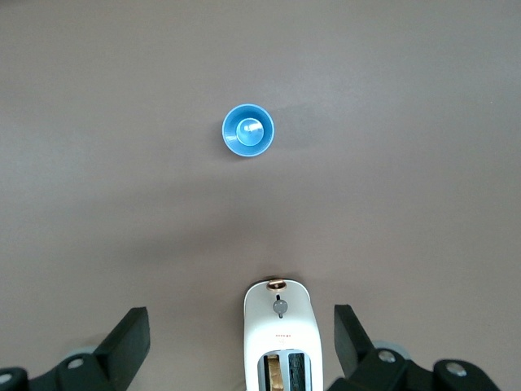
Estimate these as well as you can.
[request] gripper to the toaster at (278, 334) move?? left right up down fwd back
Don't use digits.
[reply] Four centimetres to the right, twenty-one centimetres down, thirty-three centimetres forward
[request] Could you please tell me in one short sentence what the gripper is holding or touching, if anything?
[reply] The gripper is open and does not appear to be holding anything.
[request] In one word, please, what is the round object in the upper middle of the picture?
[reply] Cup
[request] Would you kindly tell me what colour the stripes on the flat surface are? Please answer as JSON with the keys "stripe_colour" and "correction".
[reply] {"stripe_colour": null, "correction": "The surface has no stripes; it is plain greyish."}
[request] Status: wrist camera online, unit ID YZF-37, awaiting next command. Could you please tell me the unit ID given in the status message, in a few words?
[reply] Unit ID YZF-37
